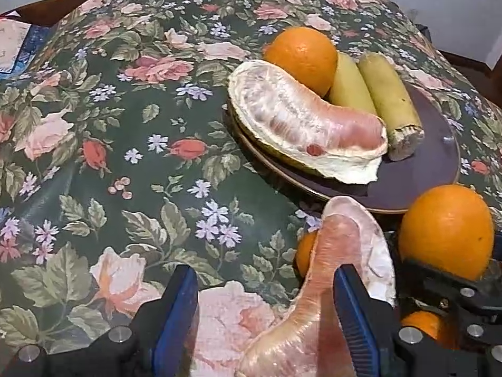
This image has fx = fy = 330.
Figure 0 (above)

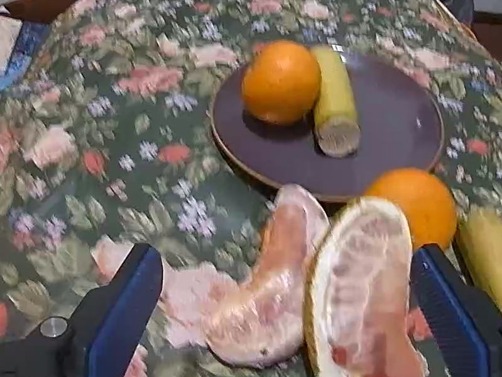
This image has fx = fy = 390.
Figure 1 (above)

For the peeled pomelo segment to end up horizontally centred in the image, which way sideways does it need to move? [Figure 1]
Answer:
left
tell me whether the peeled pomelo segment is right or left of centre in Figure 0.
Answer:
right
